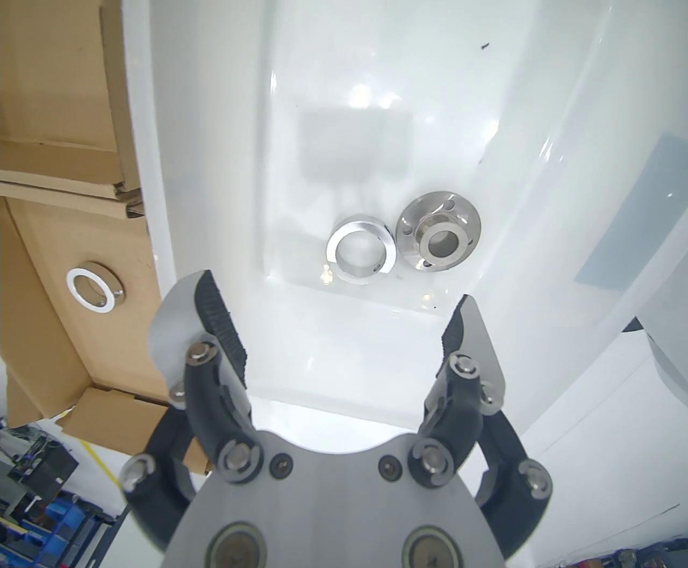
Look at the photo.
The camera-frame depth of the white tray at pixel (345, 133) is 0.156 m.
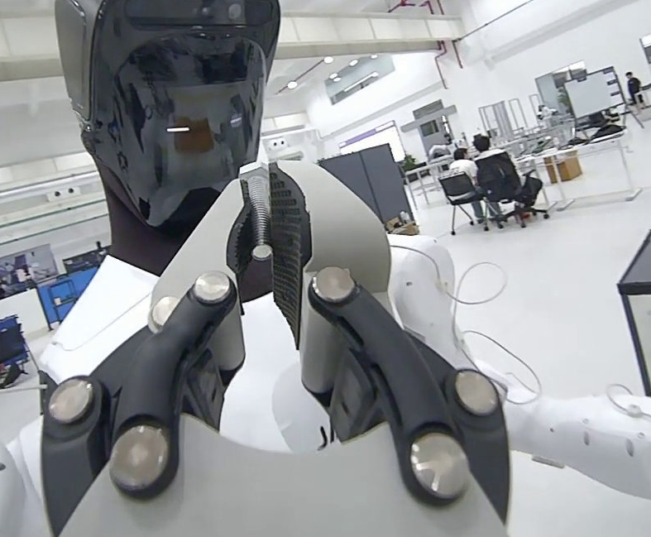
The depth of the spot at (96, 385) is 0.075 m.
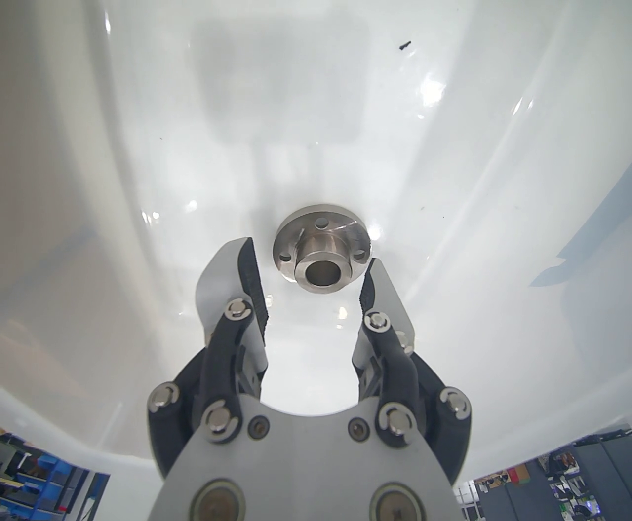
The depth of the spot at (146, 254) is 0.146 m.
